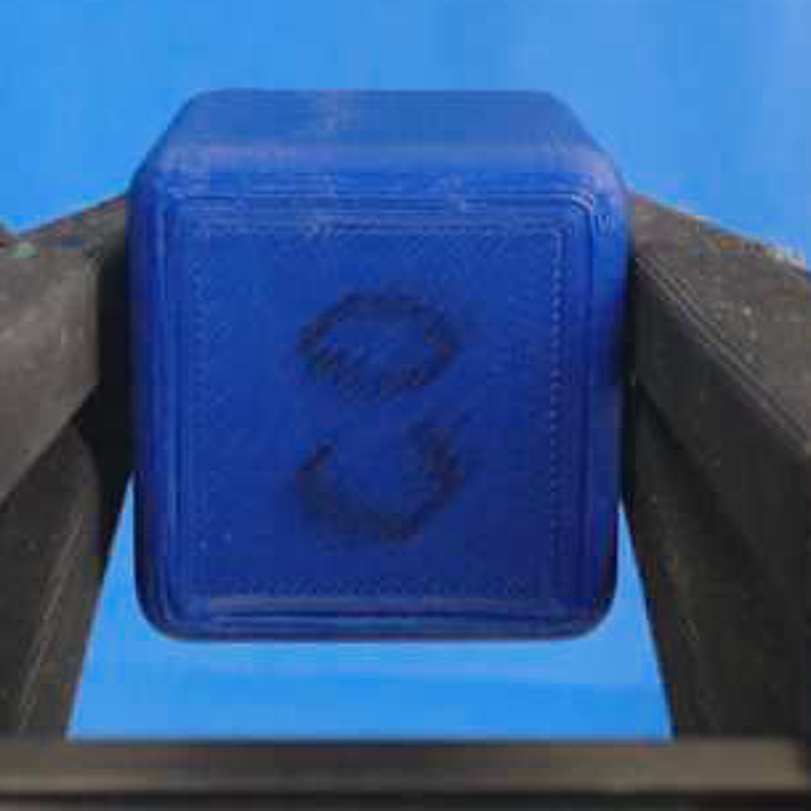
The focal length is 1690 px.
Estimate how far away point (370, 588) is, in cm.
13.5
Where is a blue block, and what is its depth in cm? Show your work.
Position in the image: (376, 277)
Opposite edges: (136, 364), (618, 364)
Span in pixels = 618 - 136 = 482 px
True span: about 3.8 cm
Distance = focal length * true span / span in pixels = 1690 * 3.8 / 482 = 13.3 cm
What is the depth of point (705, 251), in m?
0.14
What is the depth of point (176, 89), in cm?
37.9
